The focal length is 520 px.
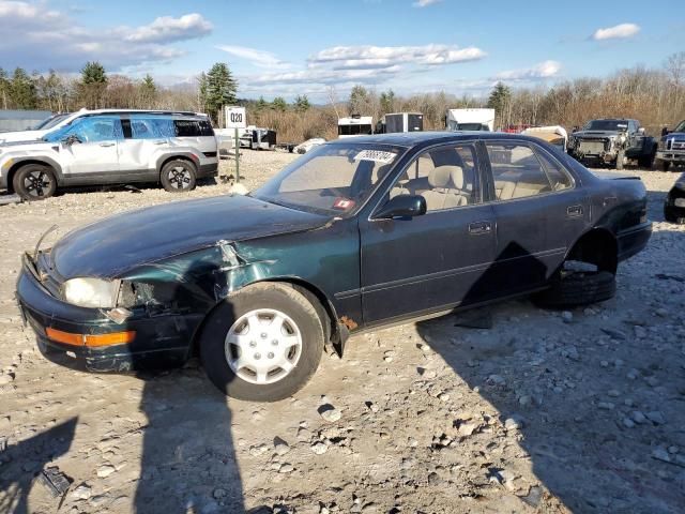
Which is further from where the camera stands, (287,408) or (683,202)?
(683,202)

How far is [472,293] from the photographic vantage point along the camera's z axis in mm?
3947

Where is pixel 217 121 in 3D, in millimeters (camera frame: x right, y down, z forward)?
(-13834, -15021, 57156)

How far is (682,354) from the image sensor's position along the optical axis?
3.86m

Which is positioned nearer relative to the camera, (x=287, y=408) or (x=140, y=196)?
(x=287, y=408)

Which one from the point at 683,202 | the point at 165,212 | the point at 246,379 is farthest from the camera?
the point at 683,202

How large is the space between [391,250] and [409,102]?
6554cm

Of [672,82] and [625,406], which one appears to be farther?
[672,82]

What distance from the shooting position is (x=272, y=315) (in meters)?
3.14

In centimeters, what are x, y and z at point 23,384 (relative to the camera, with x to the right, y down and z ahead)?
(-212, 85, 343)

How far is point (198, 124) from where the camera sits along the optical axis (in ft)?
43.6

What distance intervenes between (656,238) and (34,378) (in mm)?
8019

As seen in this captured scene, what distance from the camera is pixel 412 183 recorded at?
12.6 feet

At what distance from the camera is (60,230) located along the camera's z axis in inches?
337

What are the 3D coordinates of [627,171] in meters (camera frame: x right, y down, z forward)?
(10.48, -3.13, 18.94)

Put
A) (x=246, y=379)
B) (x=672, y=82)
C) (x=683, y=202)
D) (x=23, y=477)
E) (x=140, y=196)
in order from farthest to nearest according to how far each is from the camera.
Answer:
(x=672, y=82) > (x=140, y=196) > (x=683, y=202) > (x=246, y=379) > (x=23, y=477)

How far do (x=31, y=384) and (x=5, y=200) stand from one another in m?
9.43

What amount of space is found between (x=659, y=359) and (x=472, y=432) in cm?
183

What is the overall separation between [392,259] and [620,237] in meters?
2.56

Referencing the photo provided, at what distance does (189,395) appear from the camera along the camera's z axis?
3.29 meters

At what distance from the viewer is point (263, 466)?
2639mm

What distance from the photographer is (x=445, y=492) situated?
8.09ft

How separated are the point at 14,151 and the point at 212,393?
33.7ft
